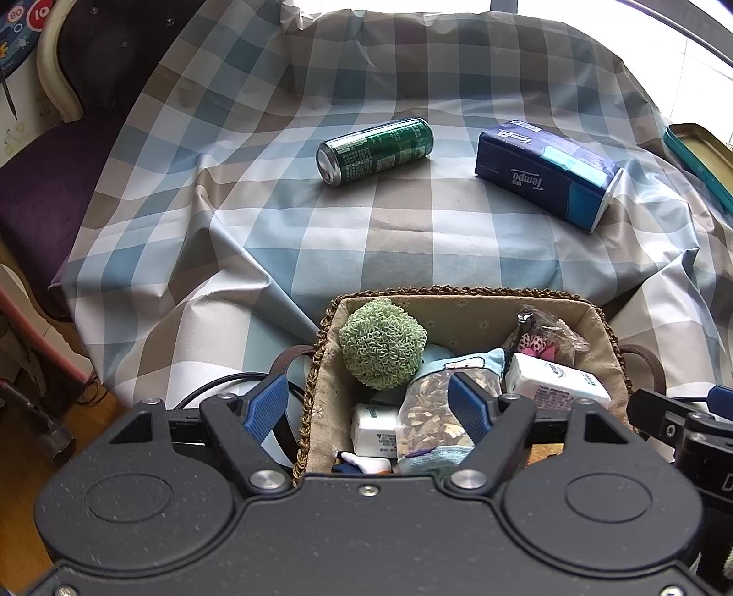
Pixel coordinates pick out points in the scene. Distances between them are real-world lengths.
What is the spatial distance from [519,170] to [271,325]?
0.301 metres

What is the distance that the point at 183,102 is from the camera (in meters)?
0.470

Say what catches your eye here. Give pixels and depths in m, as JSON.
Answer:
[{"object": "green can", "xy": [375, 150], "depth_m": 0.363}, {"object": "green fuzzy ball", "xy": [382, 341], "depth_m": 0.229}, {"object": "wicker basket", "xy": [457, 293], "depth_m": 0.267}, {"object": "blue tissue pack", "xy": [545, 172], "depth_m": 0.309}, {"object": "white tissue pack", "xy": [555, 385], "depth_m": 0.200}]

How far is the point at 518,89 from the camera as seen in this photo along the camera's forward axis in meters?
0.540

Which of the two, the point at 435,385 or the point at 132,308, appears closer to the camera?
the point at 435,385

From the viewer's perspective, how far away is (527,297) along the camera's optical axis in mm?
256

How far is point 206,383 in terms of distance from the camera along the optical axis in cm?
21.3

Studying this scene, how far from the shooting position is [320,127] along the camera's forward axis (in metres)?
0.522

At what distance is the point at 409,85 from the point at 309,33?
226 mm

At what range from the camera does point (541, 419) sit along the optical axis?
0.089m

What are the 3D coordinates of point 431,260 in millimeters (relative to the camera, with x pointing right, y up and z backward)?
(54, 35, -304)

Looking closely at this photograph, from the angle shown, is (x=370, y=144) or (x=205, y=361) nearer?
(x=205, y=361)

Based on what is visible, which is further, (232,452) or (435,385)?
(435,385)

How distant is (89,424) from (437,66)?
44.49 inches

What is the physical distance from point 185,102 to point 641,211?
0.742 m

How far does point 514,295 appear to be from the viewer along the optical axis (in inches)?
10.30

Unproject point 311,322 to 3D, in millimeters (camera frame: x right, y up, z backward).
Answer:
(-53, -21, -299)

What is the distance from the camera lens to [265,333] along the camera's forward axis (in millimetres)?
272
